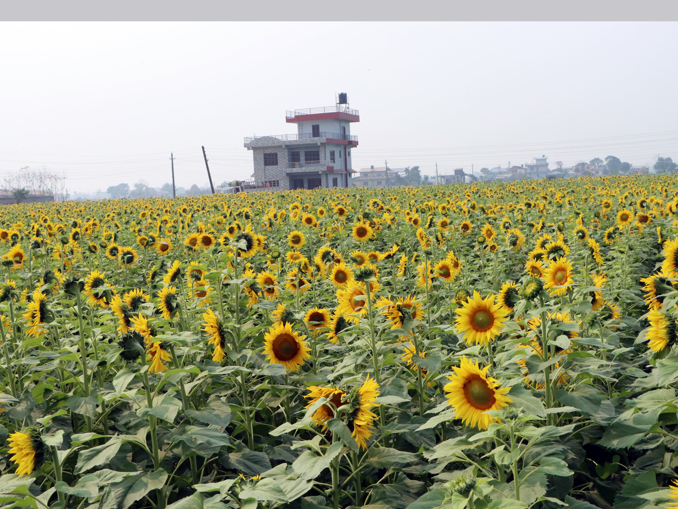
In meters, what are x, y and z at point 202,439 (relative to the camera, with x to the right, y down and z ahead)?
(-0.59, 0.79, 2.29)

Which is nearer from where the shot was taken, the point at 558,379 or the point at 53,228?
the point at 558,379

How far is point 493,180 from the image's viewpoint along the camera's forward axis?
30322mm

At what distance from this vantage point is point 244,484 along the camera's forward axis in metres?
1.76

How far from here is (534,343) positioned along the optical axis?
103 inches

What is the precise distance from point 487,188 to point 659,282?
52.7 ft

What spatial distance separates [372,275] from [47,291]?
5095mm

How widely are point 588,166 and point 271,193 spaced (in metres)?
17.5

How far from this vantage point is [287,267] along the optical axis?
623 cm

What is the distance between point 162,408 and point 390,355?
1258 millimetres

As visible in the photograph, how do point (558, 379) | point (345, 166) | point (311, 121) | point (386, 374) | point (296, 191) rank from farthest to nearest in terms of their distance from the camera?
1. point (311, 121)
2. point (345, 166)
3. point (296, 191)
4. point (386, 374)
5. point (558, 379)

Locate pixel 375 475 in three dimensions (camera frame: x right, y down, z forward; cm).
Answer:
(19, 114, 275)

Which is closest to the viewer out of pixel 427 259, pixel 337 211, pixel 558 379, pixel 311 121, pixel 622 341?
pixel 558 379

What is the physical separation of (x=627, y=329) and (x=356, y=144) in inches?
2368

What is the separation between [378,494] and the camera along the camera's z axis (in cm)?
238

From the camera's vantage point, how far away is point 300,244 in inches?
262

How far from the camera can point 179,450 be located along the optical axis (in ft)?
8.88

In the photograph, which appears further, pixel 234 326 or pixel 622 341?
pixel 622 341

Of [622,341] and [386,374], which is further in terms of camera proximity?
[622,341]

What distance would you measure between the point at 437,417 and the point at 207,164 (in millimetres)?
51140

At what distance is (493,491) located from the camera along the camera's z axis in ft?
5.97

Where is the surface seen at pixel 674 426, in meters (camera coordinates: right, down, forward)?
(1.59, 0.81, 2.51)

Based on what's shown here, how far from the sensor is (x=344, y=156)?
185 feet
